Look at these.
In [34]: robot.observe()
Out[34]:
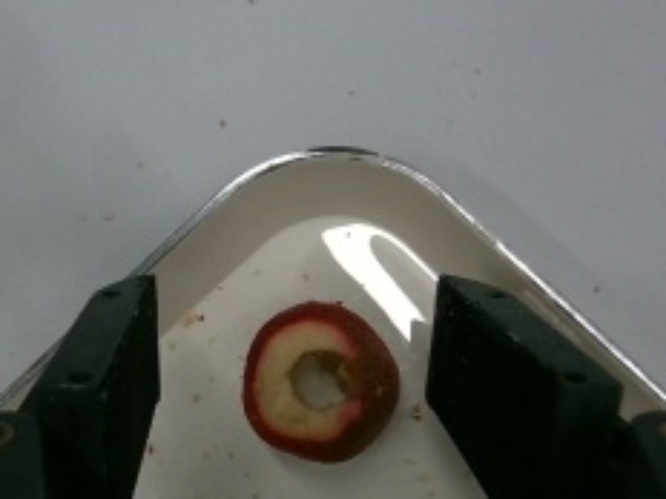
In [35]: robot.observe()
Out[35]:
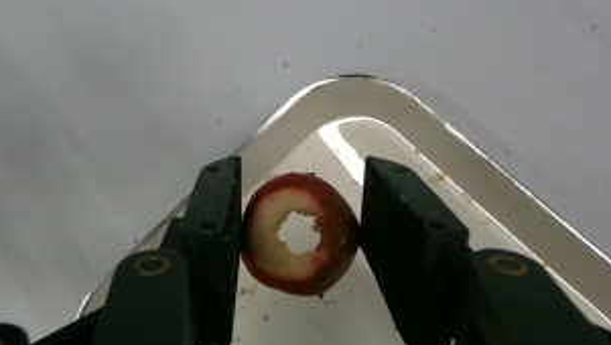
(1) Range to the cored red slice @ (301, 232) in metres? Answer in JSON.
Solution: {"result_m": 0.157}
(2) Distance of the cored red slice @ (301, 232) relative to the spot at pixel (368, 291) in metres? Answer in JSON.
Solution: {"result_m": 0.030}
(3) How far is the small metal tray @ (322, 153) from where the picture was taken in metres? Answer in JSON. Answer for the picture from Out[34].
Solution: {"result_m": 0.127}
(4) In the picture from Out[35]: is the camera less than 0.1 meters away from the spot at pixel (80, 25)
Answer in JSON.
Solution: {"result": false}
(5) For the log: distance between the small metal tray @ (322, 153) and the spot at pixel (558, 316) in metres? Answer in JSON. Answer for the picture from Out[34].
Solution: {"result_m": 0.055}
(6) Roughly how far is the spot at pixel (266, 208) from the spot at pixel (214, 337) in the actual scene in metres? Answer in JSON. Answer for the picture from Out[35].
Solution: {"result_m": 0.026}
